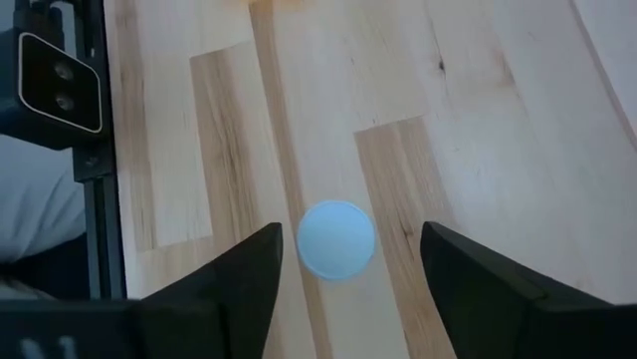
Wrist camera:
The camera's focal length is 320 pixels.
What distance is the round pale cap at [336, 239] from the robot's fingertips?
0.7 centimeters.
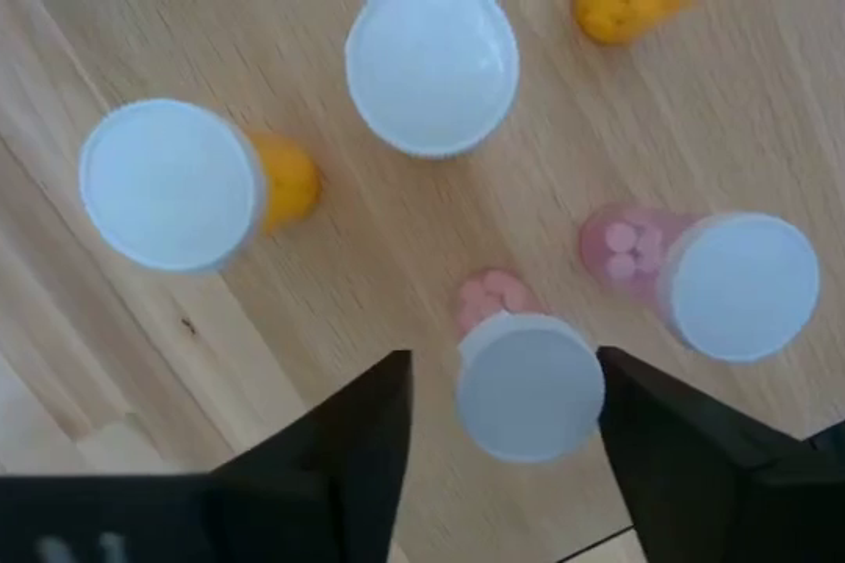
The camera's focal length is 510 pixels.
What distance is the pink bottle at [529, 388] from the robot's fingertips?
2.1 centimeters.
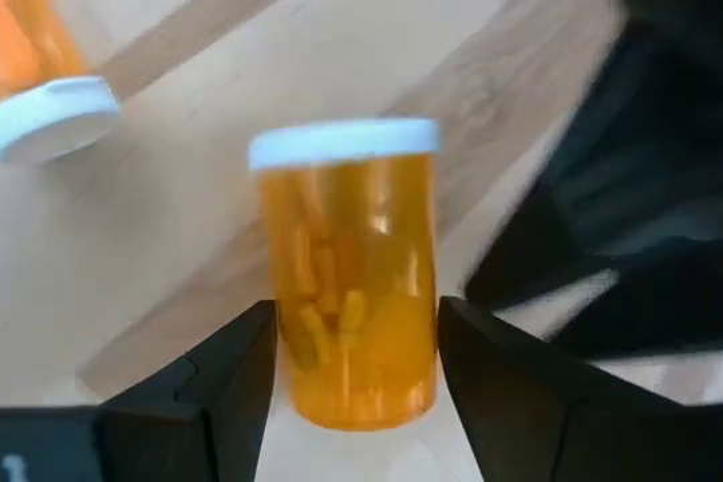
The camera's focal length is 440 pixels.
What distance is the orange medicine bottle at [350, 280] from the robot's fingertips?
1.9 centimeters.
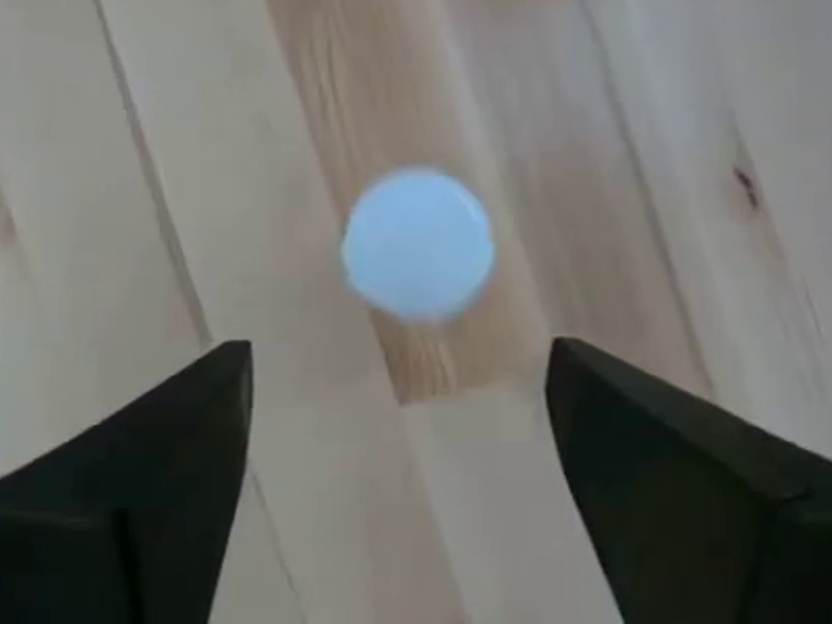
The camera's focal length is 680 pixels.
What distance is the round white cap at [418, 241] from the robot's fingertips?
2.3 centimeters.
